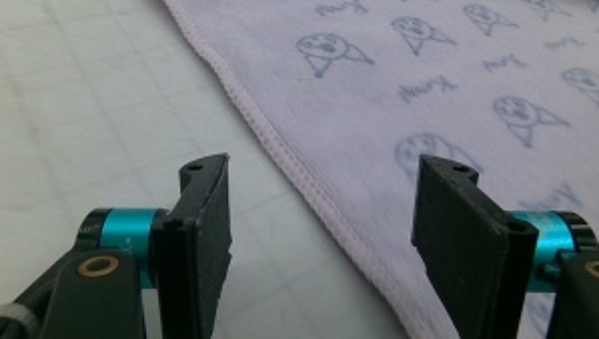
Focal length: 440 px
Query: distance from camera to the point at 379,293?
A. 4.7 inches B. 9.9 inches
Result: A.
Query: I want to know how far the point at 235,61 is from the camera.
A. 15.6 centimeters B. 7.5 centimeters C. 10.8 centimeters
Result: A.
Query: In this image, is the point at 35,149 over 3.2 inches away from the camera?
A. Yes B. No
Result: A.
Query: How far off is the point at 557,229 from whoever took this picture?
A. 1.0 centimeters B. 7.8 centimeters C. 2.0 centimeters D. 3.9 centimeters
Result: B.
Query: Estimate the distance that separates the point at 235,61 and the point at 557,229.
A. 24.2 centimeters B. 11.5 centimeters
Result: B.
